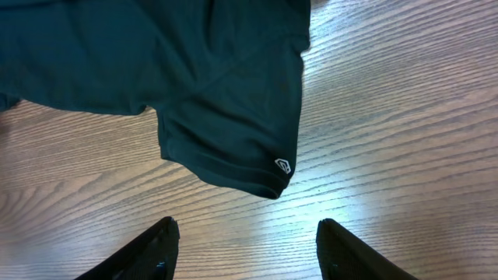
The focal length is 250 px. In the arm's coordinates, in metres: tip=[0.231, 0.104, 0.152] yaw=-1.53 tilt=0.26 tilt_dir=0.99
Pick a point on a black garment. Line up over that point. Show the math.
Black garment: pixel (196, 58)
Going straight down, the gripper lands at: (282, 130)
Gap right in the image ~ -0.082 m
Gap up in the image ~ 0.066 m
Image right, in the arm's axes = (cos(yaw), sin(yaw)) = (cos(-1.53), sin(-1.53)) = (0.041, -0.999)
Image up, in the arm's axes = (-sin(yaw), cos(yaw)) = (0.999, 0.041)
Move = gap right * image right + gap up * image up = -0.082 * (0.041, -0.999) + 0.066 * (0.999, 0.041) = (0.063, 0.085) m
Goal = tip + move = (0.231, 0.104) + (0.063, 0.085) = (0.294, 0.189) m
Length of the move = sqrt(0.063**2 + 0.085**2) = 0.106 m
Already lined up (within 0.02 m)? 0.106 >= 0.02, so no
